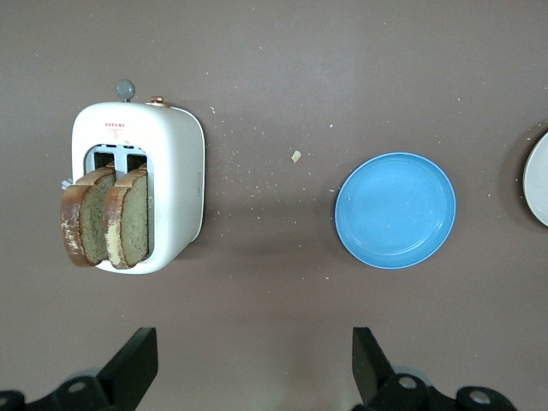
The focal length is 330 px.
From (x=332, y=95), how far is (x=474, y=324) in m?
0.493

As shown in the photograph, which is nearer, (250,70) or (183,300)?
(250,70)

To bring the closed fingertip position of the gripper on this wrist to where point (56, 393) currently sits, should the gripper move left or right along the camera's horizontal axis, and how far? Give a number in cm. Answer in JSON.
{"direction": "left", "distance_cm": 5.7}

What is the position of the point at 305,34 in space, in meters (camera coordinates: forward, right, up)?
(0.512, 0.044, 0.271)

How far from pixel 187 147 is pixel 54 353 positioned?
0.535m

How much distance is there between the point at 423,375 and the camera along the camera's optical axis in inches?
25.20

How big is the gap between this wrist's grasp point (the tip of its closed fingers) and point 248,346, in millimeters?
520

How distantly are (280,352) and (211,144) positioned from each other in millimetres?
412

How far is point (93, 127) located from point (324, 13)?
1.217ft

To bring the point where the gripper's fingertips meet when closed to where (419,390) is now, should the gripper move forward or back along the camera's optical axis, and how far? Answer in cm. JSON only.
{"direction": "back", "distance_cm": 6.5}

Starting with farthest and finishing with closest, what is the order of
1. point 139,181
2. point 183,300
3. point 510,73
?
point 183,300
point 510,73
point 139,181

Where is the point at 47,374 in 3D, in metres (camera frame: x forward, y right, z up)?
(0.674, -0.470, -0.339)

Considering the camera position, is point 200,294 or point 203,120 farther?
point 200,294

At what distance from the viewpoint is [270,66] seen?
524 mm

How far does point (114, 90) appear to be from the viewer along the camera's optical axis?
0.541 meters

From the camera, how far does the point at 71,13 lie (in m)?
0.517

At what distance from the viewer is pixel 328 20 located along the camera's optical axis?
50.6cm

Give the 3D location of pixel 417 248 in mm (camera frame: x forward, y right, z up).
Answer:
(575, 244, -69)

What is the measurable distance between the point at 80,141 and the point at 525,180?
0.656 m

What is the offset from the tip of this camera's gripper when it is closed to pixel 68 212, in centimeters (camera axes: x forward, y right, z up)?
(17.8, -20.7, 5.8)

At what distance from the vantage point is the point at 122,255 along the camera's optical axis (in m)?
0.359

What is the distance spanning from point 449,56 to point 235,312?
56.6 centimetres

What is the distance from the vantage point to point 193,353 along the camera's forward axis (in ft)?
2.129

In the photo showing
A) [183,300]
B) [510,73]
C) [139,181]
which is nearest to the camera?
[139,181]

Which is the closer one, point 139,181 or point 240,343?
point 139,181

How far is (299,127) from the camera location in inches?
21.42

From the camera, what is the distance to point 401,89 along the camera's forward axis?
525 mm
